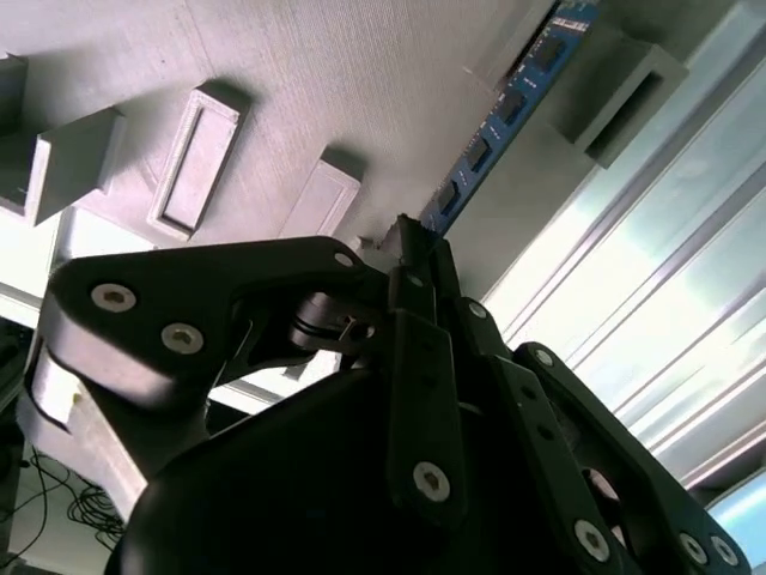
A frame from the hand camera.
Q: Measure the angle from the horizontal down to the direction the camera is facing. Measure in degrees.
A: 58
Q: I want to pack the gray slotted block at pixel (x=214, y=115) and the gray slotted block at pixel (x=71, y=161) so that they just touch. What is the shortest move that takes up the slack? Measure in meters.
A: 0.020
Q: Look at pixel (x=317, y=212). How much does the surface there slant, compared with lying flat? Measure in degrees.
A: 11
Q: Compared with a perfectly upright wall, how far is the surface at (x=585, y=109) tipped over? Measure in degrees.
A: 4
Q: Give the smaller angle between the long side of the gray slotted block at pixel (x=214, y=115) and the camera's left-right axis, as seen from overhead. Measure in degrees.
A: 59
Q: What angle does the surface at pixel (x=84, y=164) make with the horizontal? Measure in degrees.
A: 88
